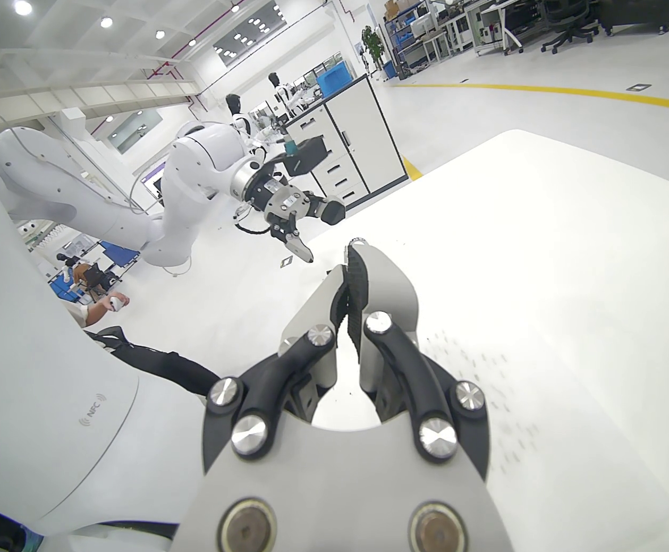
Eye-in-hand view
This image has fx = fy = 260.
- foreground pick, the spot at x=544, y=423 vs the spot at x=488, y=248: The spot at x=544, y=423
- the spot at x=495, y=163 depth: 51 centimeters
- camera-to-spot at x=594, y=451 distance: 18 centimeters
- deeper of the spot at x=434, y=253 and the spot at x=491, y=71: The spot at x=491, y=71
